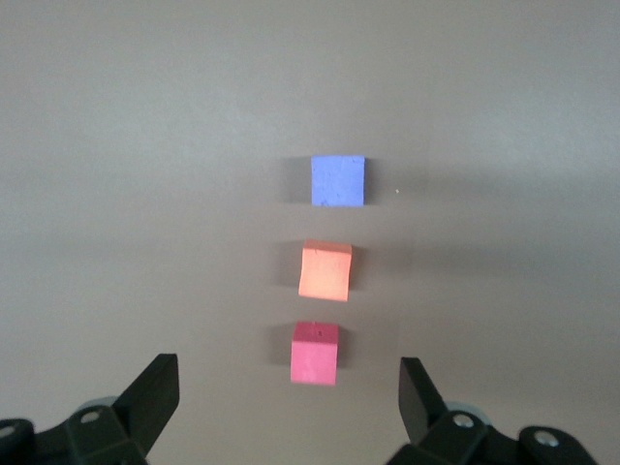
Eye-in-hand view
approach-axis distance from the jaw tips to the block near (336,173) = 28.8 centimeters
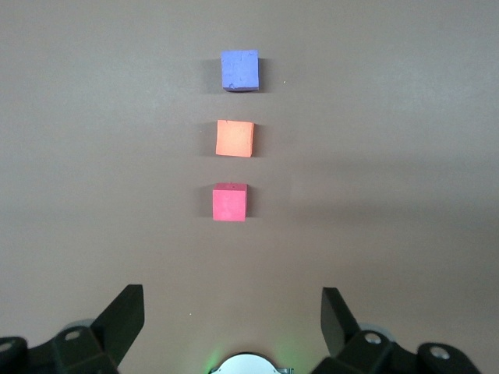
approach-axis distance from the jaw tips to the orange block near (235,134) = 37.6 centimeters
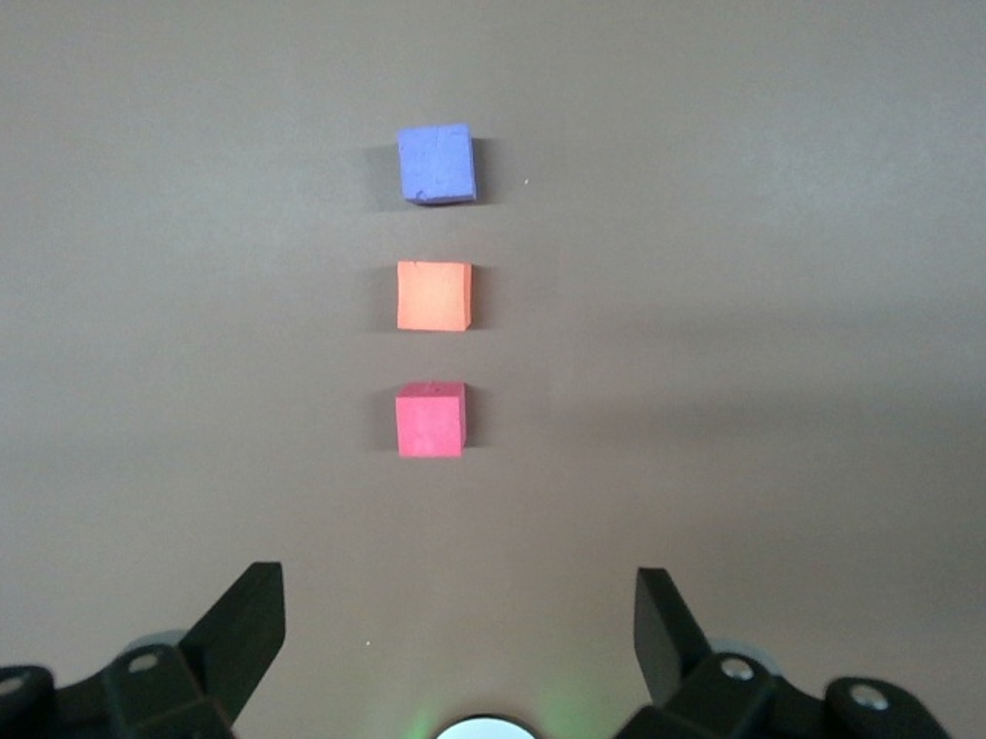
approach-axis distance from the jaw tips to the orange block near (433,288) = 38.3 centimeters
